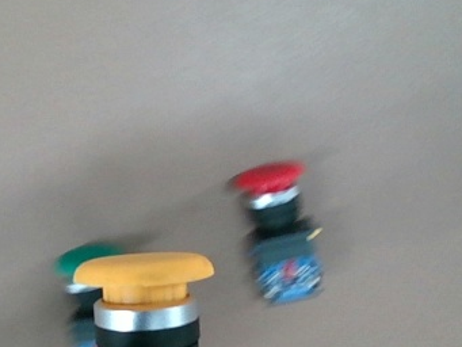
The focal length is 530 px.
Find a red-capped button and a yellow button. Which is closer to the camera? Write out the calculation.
Red-capped button: pixel (270, 178), depth ~ 29.7 cm
Yellow button: pixel (134, 279), depth ~ 14.3 cm
Compare the depths: 14.3 < 29.7
Closer to the camera: yellow button
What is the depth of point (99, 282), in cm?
14.5
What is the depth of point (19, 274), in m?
0.341
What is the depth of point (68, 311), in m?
0.347
